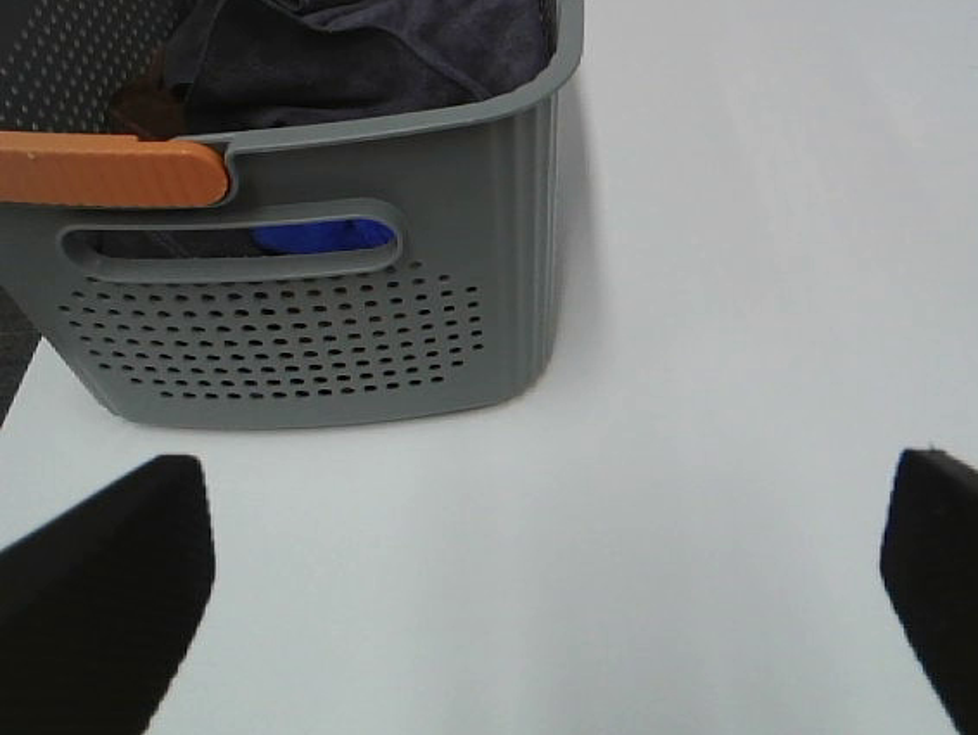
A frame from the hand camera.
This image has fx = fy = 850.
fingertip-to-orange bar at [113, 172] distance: 8.5 inches
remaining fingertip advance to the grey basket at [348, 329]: 8.9 inches
